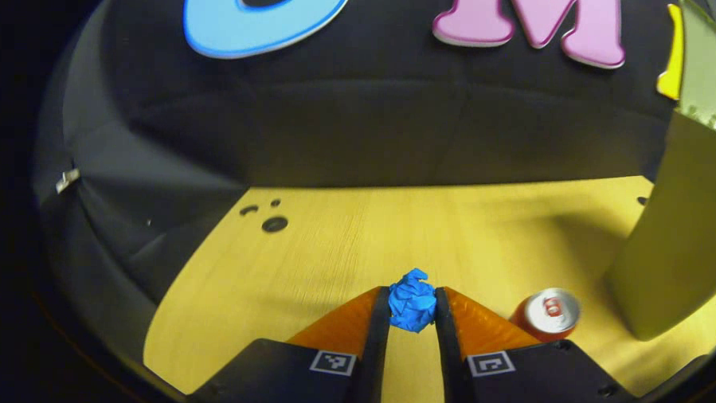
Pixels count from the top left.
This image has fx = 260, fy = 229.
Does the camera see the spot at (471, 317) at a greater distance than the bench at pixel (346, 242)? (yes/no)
no
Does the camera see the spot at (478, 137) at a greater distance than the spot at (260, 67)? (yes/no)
yes
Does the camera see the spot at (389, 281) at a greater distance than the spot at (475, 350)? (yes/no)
yes
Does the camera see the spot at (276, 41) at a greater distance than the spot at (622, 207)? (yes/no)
no
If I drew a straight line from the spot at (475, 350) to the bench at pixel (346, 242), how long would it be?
36.0 centimeters
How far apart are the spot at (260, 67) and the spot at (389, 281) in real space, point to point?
41.7 centimeters
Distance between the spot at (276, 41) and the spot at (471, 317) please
42.2 centimeters
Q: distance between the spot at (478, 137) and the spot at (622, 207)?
41.9 centimeters
